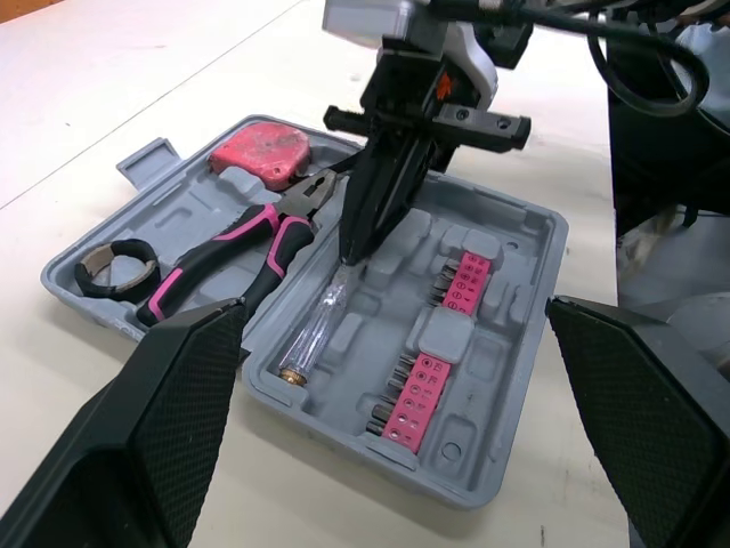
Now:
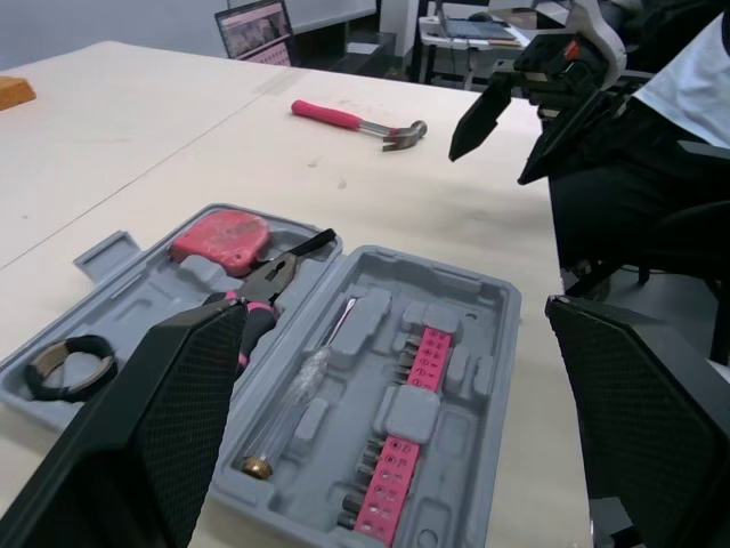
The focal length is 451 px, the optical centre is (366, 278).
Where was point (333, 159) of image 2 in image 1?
hidden
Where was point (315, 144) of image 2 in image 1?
[359, 56]
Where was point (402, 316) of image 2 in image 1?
[441, 239]
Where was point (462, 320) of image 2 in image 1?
[503, 247]
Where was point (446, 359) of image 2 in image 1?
[484, 284]
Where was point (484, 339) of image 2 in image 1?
[524, 268]
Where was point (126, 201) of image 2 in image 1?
[165, 109]
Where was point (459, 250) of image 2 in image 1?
[505, 176]
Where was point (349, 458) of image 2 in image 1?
[380, 372]
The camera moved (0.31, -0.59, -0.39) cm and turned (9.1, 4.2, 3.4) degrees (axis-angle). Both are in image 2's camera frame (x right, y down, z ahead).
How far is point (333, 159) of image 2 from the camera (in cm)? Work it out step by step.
Same point in image 1: hidden, so can't triangulate
Depth ~ 48.4 cm
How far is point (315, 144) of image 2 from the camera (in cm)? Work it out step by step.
Same point in image 1: (359, 56)
Lens distortion: small
With the camera's turn undone = (359, 56) rotated by (-9.1, -4.2, -3.4) degrees = (317, 140)
Parallax in y = 140 - 144 = -4 px, too small to triangulate
Depth ~ 51.5 cm
